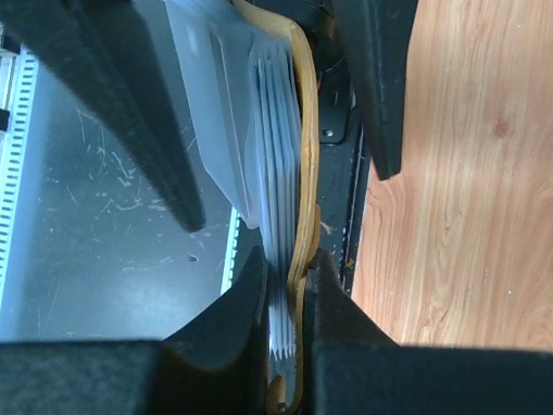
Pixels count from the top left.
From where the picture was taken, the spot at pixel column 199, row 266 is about 0.521 m away.
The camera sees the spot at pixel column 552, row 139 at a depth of 0.378 m.
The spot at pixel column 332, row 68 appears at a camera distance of 0.451 m.
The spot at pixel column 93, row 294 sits 0.584 m from the camera.
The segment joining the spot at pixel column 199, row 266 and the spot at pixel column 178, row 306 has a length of 0.052 m.
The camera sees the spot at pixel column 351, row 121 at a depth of 0.457 m.
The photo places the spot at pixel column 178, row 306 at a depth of 0.530 m.
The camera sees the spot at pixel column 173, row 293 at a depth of 0.534 m.
